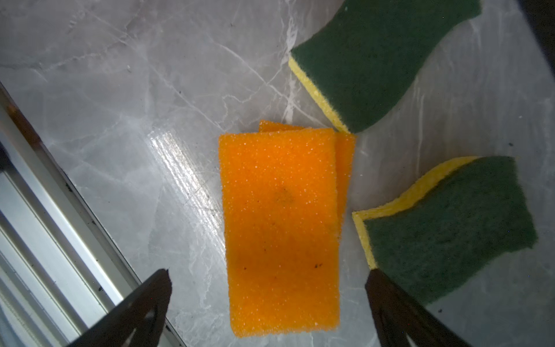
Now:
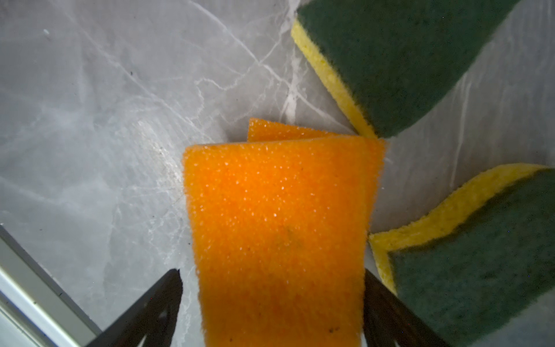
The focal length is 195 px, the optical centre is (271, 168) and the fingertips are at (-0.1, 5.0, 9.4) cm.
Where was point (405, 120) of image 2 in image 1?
[368, 120]
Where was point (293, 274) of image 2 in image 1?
[288, 221]
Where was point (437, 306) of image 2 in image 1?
[405, 266]
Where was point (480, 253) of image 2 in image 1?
[435, 221]
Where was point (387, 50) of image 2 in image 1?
[350, 74]
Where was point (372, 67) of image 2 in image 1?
[340, 84]
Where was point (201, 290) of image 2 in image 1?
[225, 228]
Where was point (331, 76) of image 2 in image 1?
[315, 92]
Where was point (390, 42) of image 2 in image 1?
[352, 69]
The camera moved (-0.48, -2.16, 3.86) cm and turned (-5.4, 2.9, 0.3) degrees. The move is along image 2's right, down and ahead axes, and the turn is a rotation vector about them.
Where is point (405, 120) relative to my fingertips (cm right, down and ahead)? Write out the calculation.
Same point in image 1: (368, 120)
Lens distortion: small
Corrected for the turn = (368, 120) rotated by (5.4, -2.9, -0.3) degrees = (358, 101)
Disparity in x = 358 - 405 = -47 px
Pixels from centre = 358 - 271 = 87 px
Depth = (focal length * move right - pixels from centre * move ahead) / disparity = (195 * (-0.48) - 87 * 3.86) / (-47) = (-93.6 - 335.82) / (-47) = -429.42 / (-47) = 9.1 cm
Right of the camera: about 6.3 cm
Down from the camera: about -2.1 cm
Offset = (right, down, depth) - fingertips = (6.3, -2.1, 9.1) - (-0.1, 5.0, 9.4) = (6.4, -7.1, -0.3) cm
Would the fingertips close on that exact spot? no
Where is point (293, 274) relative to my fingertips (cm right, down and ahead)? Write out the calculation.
Same point in image 1: (288, 221)
Lens distortion: small
Corrected for the turn = (288, 221) rotated by (5.4, -2.9, -0.3) degrees = (278, 202)
Disparity in y = 202 - 274 = -72 px
Pixels from centre = 202 - 168 = 34 px
Depth = (focal length * move down - pixels from centre * move ahead) / disparity = (195 * (-2.16) - 34 * 3.86) / (-72) = (-421.2 - 131.24) / (-72) = -552.44 / (-72) = 7.7 cm
Right of the camera: about 0.9 cm
Down from the camera: about 3.9 cm
Offset = (right, down, depth) - fingertips = (0.9, 3.9, 7.7) - (-0.1, 5.0, 9.4) = (1.0, -1.1, -1.7) cm
Would the fingertips close on that exact spot? maybe
